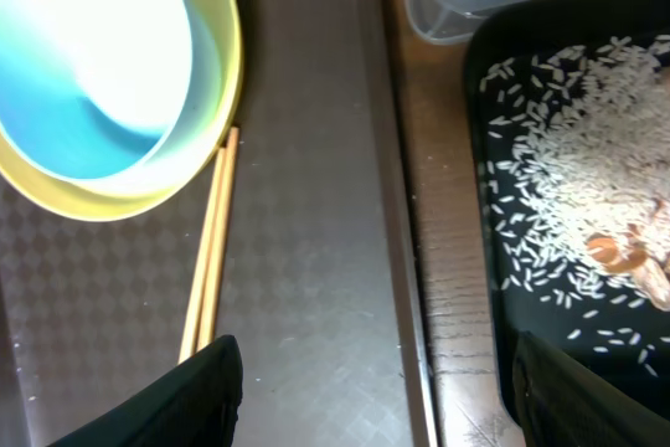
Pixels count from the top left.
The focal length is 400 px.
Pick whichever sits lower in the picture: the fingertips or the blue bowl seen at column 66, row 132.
the fingertips
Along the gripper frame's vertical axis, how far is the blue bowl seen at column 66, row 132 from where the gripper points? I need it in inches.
0.9 in up
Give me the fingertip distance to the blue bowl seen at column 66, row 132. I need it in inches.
approximately 9.2 in
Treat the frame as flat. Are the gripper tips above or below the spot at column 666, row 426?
above
